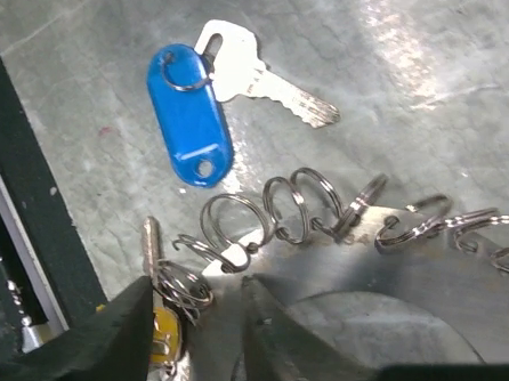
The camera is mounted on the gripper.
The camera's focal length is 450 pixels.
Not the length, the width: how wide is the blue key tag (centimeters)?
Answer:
About 2.2 cm.
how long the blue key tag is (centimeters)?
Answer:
About 5.0 cm.
